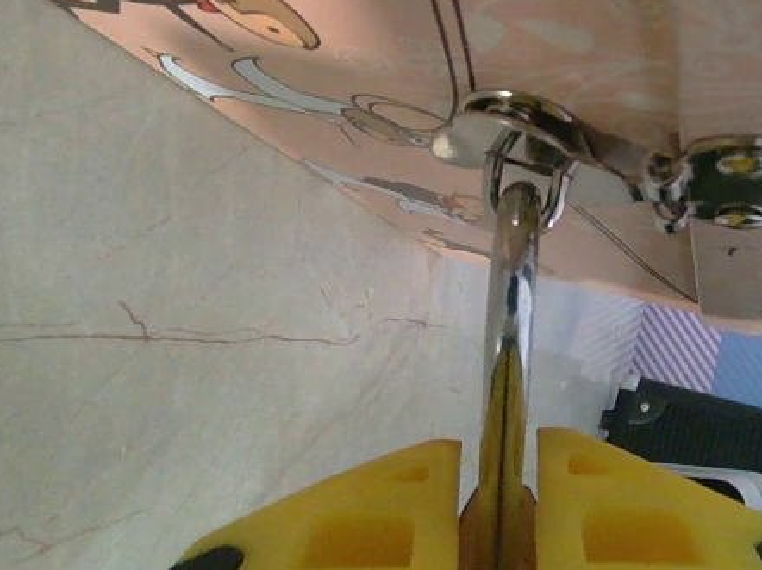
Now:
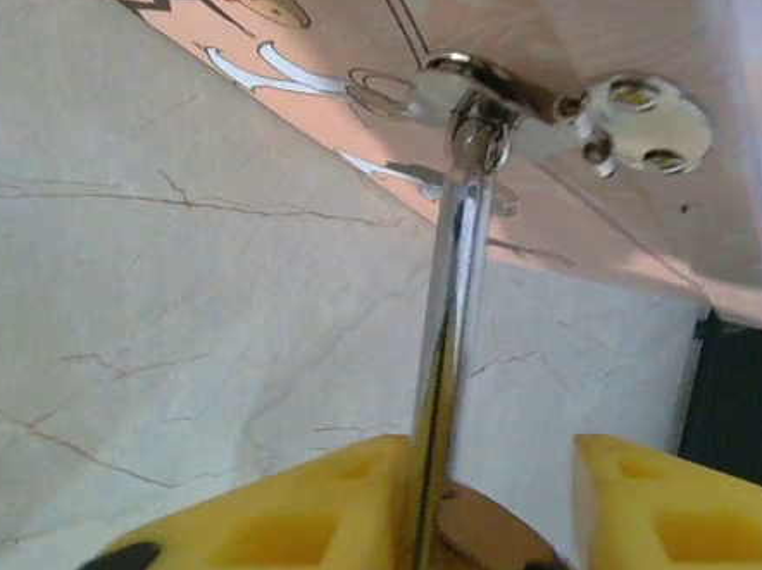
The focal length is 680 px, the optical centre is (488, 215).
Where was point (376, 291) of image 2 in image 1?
[326, 415]
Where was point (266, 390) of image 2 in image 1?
hidden
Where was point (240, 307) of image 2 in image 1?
[187, 449]
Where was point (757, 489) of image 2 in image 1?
on the gripper
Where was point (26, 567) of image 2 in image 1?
out of view
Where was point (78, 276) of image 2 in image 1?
[11, 435]
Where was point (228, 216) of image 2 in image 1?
[187, 348]
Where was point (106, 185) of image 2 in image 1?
[59, 324]
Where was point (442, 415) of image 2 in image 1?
moved
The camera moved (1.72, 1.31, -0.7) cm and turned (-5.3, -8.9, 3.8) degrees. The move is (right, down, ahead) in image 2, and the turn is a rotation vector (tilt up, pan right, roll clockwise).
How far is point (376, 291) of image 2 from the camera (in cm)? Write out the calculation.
Match in image 1: (326, 415)
Lens distortion: small
Without the rotation = (326, 415) rotated by (5.3, 8.9, -3.8) degrees = (448, 351)
Disparity in x = 448 - 376 = 72 px
Pixels from centre = 448 - 488 = -40 px
Depth = (focal length × move right - pixels from centre × move ahead) / disparity = (680 × 1.72 - (-40) × (-0.7)) / 72 = (1169.6 - 28) / 72 = 1141.6 / 72 = 15.9 cm
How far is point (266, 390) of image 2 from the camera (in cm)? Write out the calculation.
Match in image 1: hidden, so can't triangulate
Depth by eye ≈ 13.5 cm
